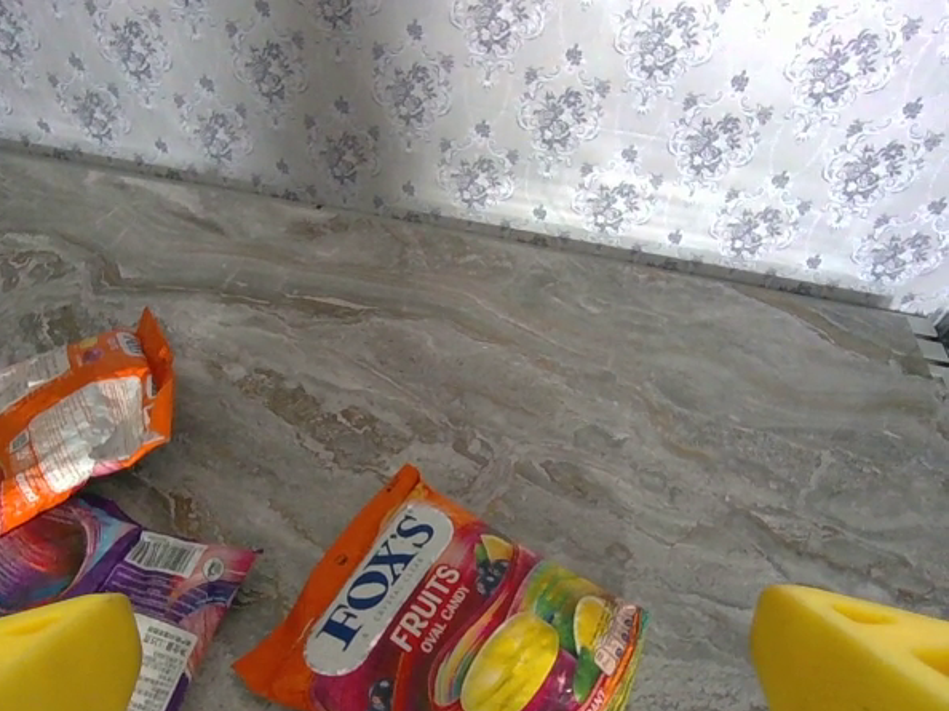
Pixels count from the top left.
- Looking from the camera, where would a wedge on the orange-yellow packet near (446, 646) stop it from drifting sideways into the purple packet near (80, 550), left or right?
A: right B: left
- B
- If you stood in front of the camera looking at it, would the purple packet near (80, 550) be on your right?
A: yes B: no
- A
